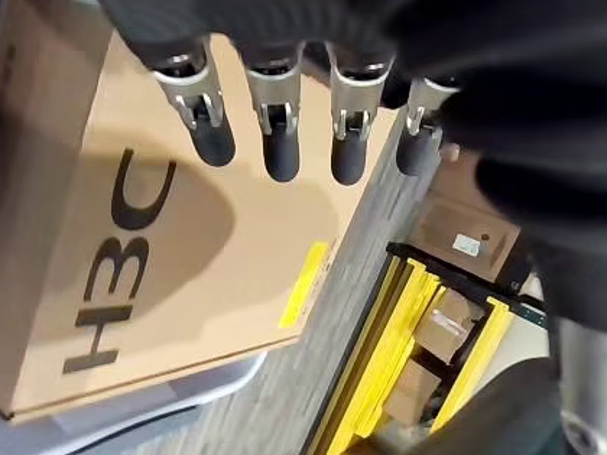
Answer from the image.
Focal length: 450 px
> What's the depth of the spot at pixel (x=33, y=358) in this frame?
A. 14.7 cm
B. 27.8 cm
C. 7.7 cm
B.
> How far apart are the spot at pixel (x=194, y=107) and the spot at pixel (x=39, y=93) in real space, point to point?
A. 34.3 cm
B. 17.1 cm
B.
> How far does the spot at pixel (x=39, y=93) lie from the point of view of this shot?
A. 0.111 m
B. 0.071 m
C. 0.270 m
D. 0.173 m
C.
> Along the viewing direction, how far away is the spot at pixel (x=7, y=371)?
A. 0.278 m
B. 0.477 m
A.
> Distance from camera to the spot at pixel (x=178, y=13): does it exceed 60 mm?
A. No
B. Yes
B.
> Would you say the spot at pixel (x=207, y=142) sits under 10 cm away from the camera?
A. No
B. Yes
A.
